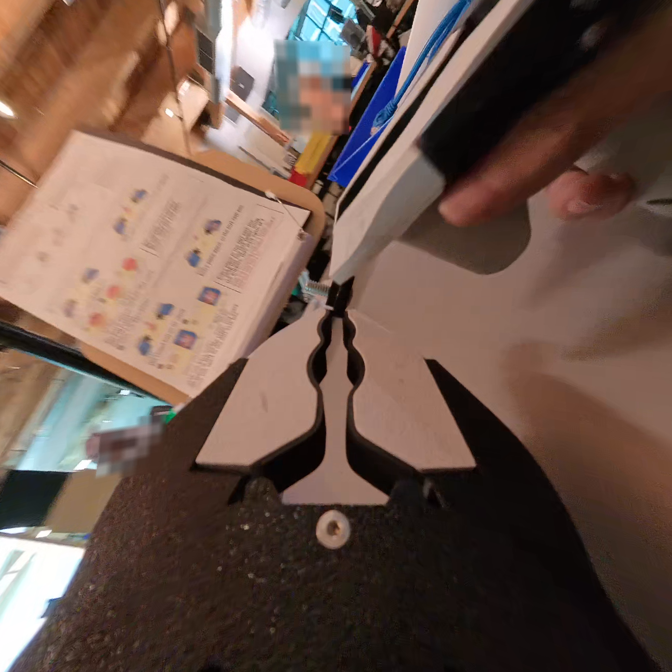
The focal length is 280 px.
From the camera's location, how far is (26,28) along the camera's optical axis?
7.255 ft

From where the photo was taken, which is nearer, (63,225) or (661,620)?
(661,620)

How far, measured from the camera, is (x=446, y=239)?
0.099m

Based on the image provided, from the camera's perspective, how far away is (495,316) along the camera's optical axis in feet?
0.596

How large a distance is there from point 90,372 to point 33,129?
4.446m

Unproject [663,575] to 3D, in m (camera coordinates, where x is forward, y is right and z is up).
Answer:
(0.085, 0.099, -0.072)

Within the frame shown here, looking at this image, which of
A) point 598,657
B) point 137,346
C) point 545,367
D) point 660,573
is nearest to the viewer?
point 598,657

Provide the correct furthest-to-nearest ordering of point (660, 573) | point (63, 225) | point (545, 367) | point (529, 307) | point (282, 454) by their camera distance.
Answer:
point (63, 225) > point (529, 307) > point (545, 367) > point (660, 573) > point (282, 454)

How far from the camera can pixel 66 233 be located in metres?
0.414

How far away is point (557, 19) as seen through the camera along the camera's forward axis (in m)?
0.055

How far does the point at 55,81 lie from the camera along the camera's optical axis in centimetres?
312.3

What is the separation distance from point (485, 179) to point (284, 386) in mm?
80

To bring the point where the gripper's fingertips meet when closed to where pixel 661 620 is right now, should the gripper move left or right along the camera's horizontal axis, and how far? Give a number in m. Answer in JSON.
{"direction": "right", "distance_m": 0.095}

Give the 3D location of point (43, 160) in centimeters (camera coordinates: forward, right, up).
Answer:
(320.3, -332.3, 199.0)

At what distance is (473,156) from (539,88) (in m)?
0.017

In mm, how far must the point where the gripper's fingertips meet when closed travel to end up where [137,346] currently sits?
340

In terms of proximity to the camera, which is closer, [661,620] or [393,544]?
[393,544]

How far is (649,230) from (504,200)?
112 millimetres

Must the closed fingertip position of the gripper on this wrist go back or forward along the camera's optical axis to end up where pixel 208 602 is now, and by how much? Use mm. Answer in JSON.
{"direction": "back", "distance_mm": 102}

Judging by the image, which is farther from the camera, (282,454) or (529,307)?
(529,307)

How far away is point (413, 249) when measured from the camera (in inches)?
12.58

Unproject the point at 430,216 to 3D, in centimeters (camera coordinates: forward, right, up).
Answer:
(9.4, 3.2, 4.0)

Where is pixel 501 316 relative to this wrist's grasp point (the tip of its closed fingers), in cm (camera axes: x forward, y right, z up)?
(3.5, 10.5, 0.2)

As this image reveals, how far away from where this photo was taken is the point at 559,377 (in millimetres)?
134

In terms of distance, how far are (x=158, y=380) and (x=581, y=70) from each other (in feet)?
1.383

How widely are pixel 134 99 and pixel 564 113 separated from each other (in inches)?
256.64

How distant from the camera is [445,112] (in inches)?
2.70
